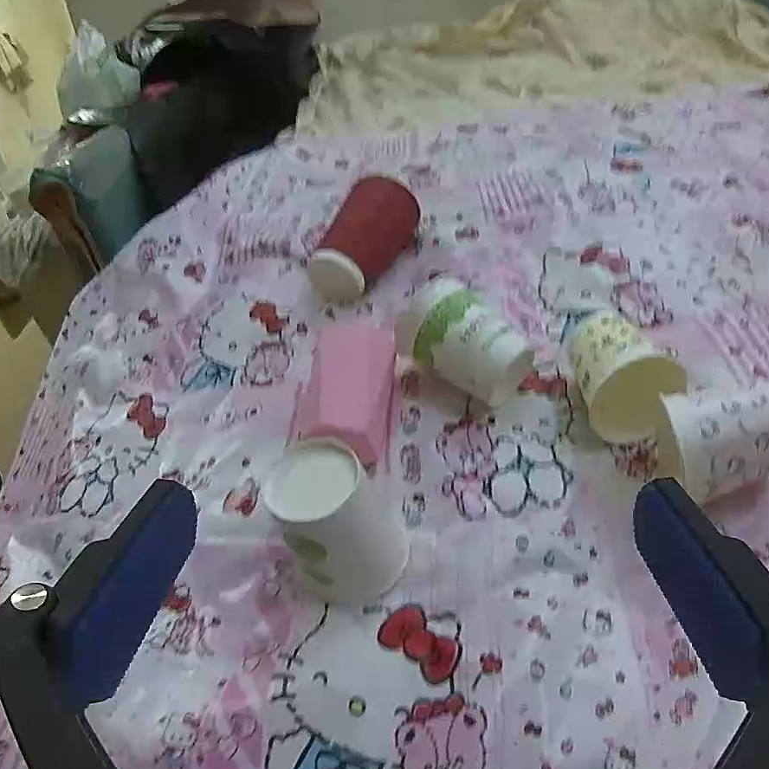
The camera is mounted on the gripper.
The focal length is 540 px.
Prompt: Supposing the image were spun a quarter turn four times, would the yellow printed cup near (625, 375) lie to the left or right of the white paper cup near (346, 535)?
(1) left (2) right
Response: (2)

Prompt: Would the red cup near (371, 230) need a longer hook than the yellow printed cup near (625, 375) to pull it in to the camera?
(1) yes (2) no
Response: (1)

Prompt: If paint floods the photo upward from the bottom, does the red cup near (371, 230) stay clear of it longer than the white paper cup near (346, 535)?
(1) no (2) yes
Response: (2)

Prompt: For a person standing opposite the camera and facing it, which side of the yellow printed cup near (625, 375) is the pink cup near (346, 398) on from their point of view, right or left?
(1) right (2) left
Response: (1)

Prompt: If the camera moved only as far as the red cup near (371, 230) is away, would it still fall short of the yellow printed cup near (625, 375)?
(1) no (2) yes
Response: (1)

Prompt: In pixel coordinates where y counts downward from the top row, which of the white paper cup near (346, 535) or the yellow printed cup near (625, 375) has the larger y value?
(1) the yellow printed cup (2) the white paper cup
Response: (2)

